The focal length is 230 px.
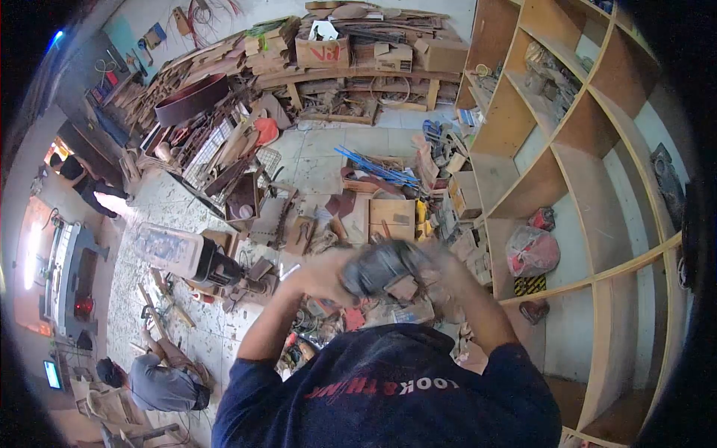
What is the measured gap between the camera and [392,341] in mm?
418

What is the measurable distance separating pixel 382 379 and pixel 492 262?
0.803 meters

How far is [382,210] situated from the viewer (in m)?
1.508

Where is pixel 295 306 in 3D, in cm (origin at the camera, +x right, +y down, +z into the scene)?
(-9.4, 12.2, 36.8)

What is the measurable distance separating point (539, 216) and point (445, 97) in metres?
1.882

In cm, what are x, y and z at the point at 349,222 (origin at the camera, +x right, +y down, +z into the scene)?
(-0.8, -8.2, 164.4)

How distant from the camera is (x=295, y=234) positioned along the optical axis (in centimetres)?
156.2

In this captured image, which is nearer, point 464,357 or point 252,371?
point 252,371

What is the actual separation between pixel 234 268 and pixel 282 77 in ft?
5.786

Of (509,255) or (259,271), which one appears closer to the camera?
(509,255)

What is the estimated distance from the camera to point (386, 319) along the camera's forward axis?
134.2cm

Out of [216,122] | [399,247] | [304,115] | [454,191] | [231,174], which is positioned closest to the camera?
[399,247]

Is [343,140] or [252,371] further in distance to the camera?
[343,140]

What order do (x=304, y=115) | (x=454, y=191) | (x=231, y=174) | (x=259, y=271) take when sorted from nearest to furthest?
(x=231, y=174) → (x=454, y=191) → (x=259, y=271) → (x=304, y=115)

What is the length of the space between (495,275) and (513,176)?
0.575 metres

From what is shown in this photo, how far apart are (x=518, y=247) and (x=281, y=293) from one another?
2.949ft

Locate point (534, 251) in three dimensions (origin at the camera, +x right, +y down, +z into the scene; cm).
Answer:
(75.8, 7.3, 71.5)

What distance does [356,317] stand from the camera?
1372 mm

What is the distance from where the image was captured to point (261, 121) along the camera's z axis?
104.7 cm

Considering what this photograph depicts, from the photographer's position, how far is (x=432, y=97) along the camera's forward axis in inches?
70.98

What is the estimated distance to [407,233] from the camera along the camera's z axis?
146.3 cm

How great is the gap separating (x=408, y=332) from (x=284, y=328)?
27.1 cm

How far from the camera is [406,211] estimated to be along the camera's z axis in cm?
146.7
